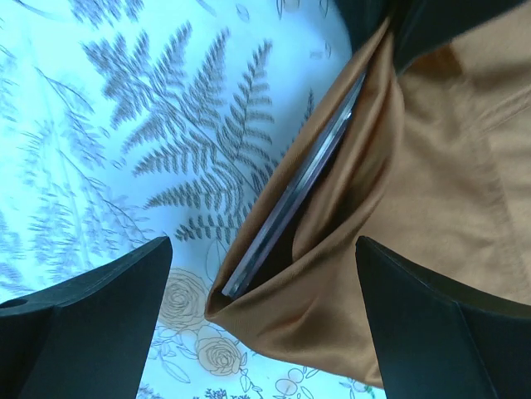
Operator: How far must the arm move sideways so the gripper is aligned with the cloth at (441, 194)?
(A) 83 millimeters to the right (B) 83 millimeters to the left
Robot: (A) 83 millimeters to the right
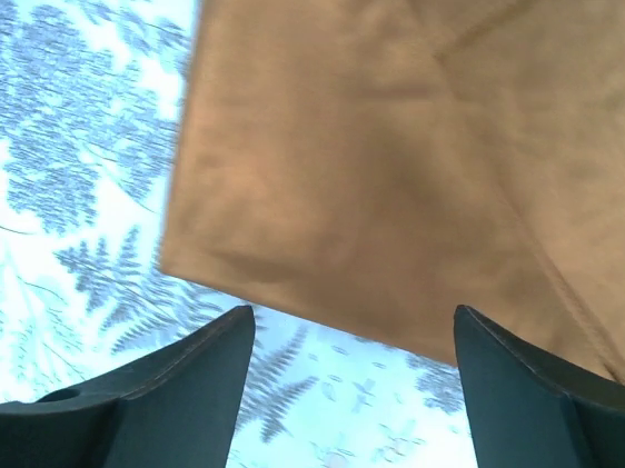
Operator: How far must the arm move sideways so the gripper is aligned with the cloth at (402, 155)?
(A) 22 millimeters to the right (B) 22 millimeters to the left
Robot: (A) 22 millimeters to the right
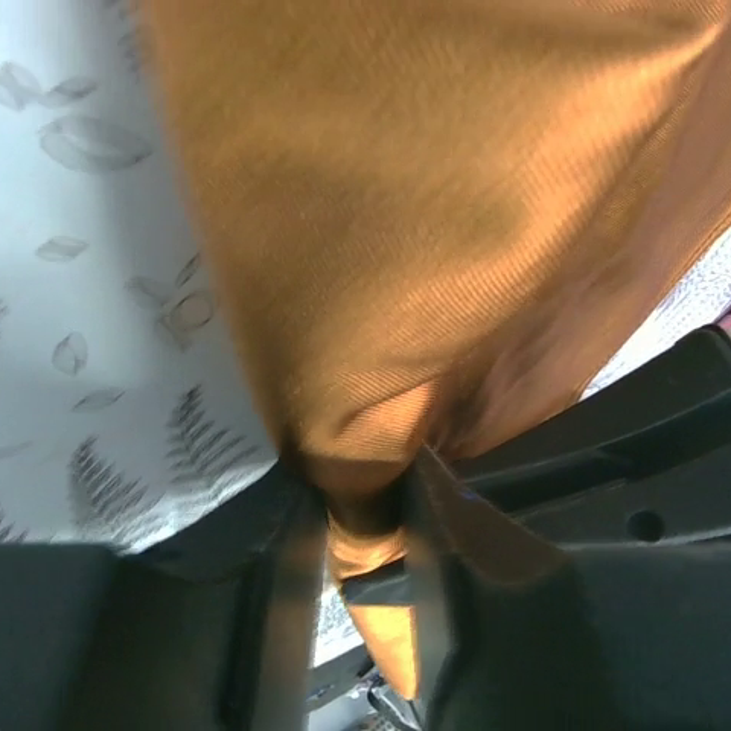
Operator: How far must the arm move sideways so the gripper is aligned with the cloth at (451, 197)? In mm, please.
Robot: 15 millimeters to the right
